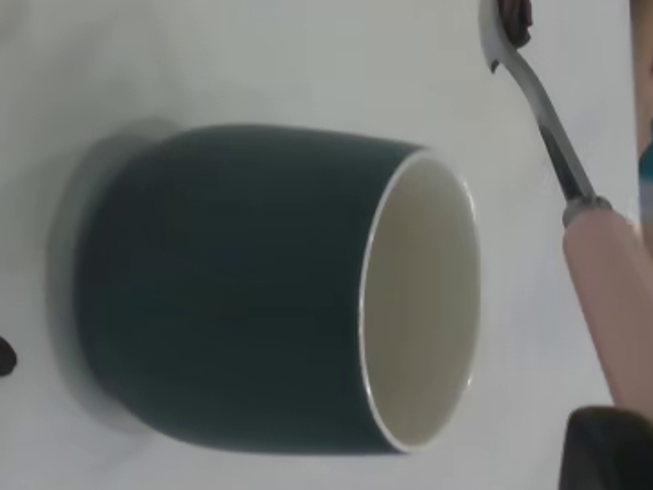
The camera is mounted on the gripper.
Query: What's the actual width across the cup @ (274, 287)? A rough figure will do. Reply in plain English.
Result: Somewhere near 12 centimetres.
